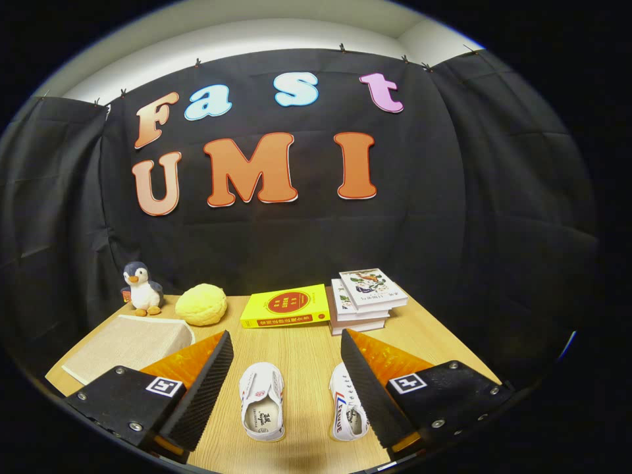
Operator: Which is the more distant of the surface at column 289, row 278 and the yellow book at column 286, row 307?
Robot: The surface at column 289, row 278
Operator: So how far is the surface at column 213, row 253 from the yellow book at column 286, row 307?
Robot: 44.5 cm
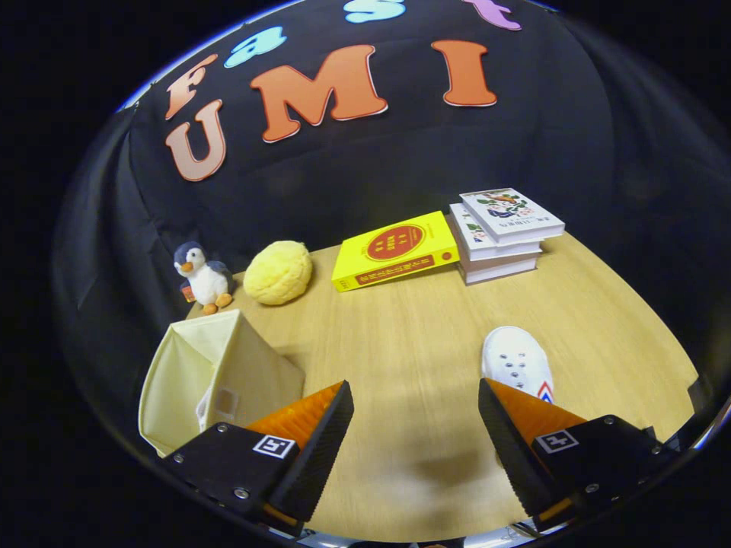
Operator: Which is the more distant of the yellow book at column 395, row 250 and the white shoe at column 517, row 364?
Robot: The yellow book
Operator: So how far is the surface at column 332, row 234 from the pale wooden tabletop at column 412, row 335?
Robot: 52.5 cm
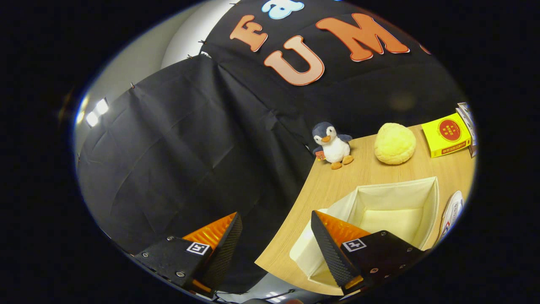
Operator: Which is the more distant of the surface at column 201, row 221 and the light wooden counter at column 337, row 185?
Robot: The surface at column 201, row 221
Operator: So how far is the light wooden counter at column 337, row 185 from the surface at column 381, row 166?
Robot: 20.5 cm
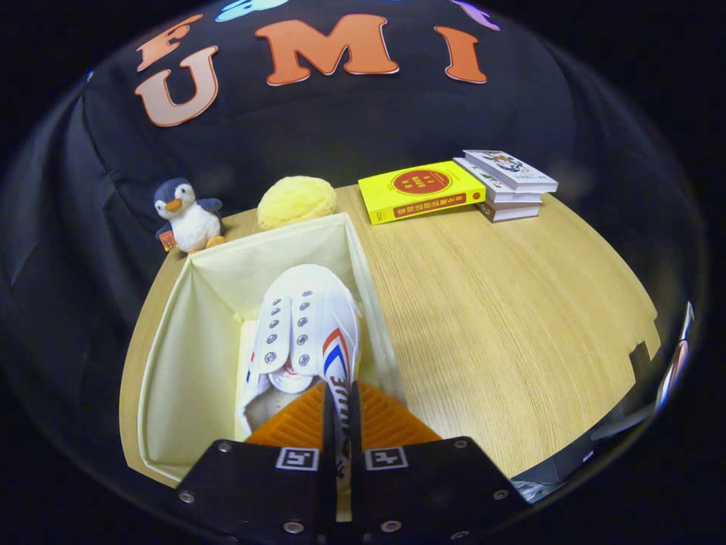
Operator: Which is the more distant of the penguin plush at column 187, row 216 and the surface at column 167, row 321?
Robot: The penguin plush at column 187, row 216
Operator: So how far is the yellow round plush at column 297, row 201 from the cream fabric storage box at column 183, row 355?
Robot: 34.6 cm
